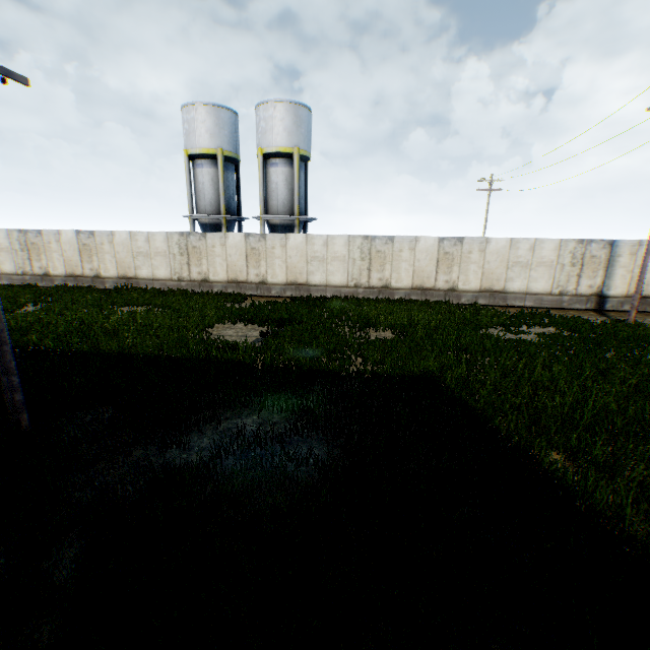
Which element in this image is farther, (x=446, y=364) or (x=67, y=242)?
(x=67, y=242)

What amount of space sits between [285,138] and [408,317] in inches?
672

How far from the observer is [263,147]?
23.3 meters

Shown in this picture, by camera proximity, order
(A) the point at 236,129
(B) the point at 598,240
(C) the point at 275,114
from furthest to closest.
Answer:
1. (A) the point at 236,129
2. (C) the point at 275,114
3. (B) the point at 598,240

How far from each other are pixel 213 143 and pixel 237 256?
1042 centimetres

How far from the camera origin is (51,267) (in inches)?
838

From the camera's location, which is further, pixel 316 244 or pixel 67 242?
pixel 67 242

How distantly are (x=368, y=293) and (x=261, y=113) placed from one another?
1527cm

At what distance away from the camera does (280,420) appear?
21.3 ft

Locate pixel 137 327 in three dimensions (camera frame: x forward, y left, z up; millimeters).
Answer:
(11898, 6860, -93)

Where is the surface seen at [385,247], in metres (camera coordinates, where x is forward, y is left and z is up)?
(18.17, -3.38, 4.34)

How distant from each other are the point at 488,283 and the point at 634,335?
22.0 ft

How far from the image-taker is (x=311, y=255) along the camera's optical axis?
18844 millimetres

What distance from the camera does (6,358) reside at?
16.7 feet

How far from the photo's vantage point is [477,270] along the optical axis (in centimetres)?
1784

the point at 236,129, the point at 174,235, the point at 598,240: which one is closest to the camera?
the point at 598,240

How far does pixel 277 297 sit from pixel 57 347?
1196 cm

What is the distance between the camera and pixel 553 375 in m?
8.12

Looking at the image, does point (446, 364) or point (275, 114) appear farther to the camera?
point (275, 114)

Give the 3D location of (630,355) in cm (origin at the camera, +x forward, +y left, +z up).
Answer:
(1011, -949, -96)

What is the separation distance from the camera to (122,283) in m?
20.8

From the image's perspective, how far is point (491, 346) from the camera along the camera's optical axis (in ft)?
33.2

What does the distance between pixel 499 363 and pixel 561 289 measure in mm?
12342
